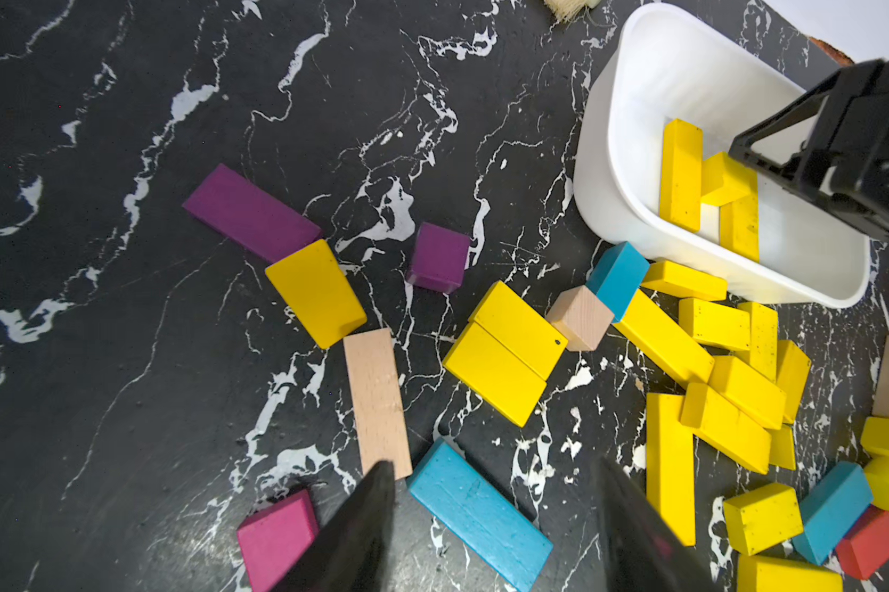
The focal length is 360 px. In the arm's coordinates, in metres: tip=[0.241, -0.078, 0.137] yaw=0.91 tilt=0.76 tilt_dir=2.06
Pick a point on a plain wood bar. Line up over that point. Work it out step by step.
Plain wood bar: pixel (375, 403)
Going straight down, the gripper lands at: (419, 415)
Error right in the picture ~ -0.026 m
Error up in the picture ~ 0.009 m
Picture right, in the arm's axes = (cos(yaw), sin(yaw)) = (cos(0.91), sin(0.91)) = (0.614, 0.790)
Picture up, in the arm's axes = (-sin(yaw), cos(yaw)) = (-0.790, 0.614)
Move = error right * picture right + error up * picture up = -0.026 * (0.614, 0.790) + 0.009 * (-0.790, 0.614) = (-0.023, -0.015) m
New position = tip + move = (0.241, -0.078) + (-0.023, -0.015) = (0.218, -0.093) m
Distance to move = sqrt((-0.023)**2 + (-0.015)**2) = 0.027 m
Lined up already (within 0.02 m)? 0.027 >= 0.02, so no
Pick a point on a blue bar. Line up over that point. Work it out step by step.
Blue bar: pixel (479, 515)
Going straight down, the gripper lands at: (419, 415)
Error right in the picture ~ 0.032 m
Error up in the picture ~ -0.049 m
Picture right, in the arm's axes = (cos(yaw), sin(yaw)) = (cos(0.91), sin(0.91)) = (0.614, 0.790)
Picture up, in the arm's axes = (-sin(yaw), cos(yaw)) = (-0.790, 0.614)
Move = error right * picture right + error up * picture up = 0.032 * (0.614, 0.790) + (-0.049) * (-0.790, 0.614) = (0.058, -0.005) m
New position = tip + move = (0.241, -0.078) + (0.058, -0.005) = (0.299, -0.083) m
Distance to move = sqrt(0.058**2 + (-0.005)**2) = 0.058 m
Lined up already (within 0.02 m)? 0.058 >= 0.02, so no
